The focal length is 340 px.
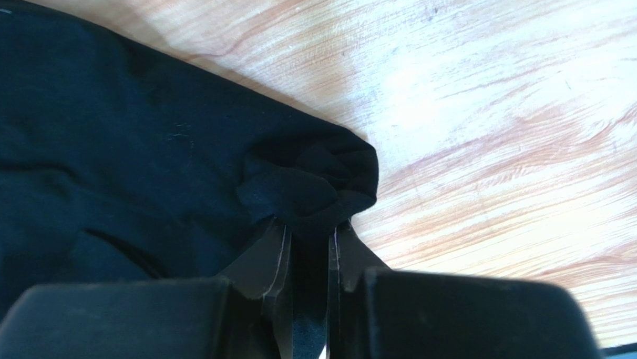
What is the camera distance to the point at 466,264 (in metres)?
0.195

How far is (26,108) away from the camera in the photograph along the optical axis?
0.516ft

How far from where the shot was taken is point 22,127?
0.527 feet

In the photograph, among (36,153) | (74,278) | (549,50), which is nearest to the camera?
(549,50)

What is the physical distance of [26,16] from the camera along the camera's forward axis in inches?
5.48

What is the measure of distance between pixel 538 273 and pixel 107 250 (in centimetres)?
24.3

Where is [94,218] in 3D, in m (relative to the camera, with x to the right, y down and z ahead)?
(-0.119, 0.020, 0.175)

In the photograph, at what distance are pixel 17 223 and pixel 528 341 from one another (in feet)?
0.766

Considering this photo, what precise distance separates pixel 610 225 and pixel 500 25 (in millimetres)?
124

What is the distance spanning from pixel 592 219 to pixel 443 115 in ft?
0.331

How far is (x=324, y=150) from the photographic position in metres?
0.154

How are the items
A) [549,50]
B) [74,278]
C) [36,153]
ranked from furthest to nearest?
[74,278] → [36,153] → [549,50]

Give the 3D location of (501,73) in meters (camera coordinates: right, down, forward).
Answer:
(0.080, -0.047, 0.150)

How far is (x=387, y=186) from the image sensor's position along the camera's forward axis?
0.175 metres

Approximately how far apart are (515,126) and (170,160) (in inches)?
6.47

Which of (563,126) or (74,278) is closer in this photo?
(563,126)

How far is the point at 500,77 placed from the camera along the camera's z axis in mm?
151

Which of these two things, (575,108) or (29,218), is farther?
(29,218)

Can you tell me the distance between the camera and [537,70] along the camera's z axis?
14.9cm

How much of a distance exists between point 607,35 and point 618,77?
0.020m

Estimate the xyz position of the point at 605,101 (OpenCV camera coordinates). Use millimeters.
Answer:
(128, -35, 154)

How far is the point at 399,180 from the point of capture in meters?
0.174

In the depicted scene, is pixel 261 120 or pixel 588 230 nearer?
pixel 261 120
